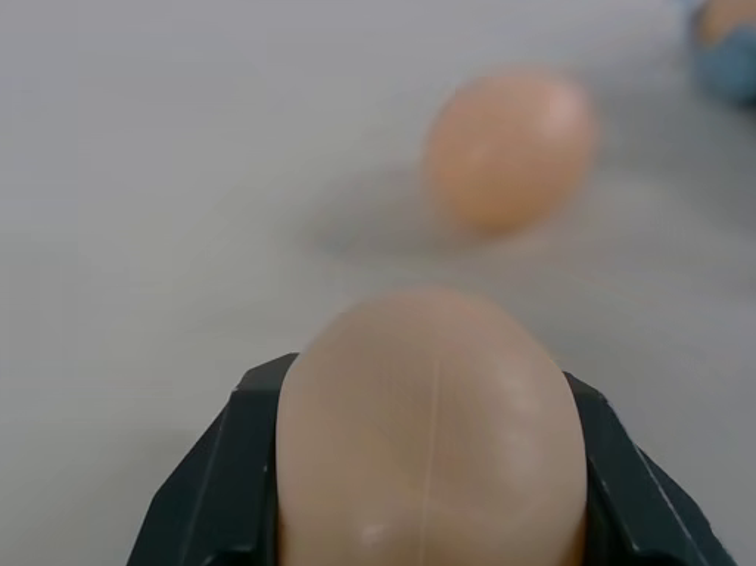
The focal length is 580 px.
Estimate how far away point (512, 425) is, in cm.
6.4
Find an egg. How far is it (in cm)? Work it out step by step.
Location: (431, 465)
Endpoints: (279, 488), (585, 488)
Span in the image = 585 - 279 = 306 px
Physical span ~ 3.4 cm
Distance = focal length * physical span / span in the image = 580 * 3.4 / 306 = 6.4 cm
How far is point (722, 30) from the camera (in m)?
0.193
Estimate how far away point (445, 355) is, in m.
0.068
